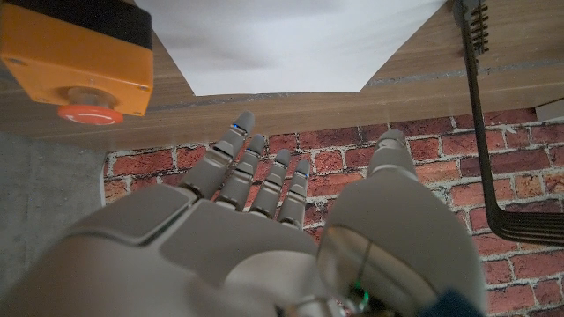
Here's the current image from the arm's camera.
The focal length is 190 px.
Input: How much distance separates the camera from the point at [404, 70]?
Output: Approx. 0.300 metres.
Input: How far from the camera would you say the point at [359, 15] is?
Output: Approx. 0.194 metres.
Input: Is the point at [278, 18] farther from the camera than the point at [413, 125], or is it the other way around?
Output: The point at [413, 125].
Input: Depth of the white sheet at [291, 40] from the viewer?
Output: Approx. 0.220 metres.
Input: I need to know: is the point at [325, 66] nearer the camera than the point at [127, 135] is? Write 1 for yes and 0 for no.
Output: 1
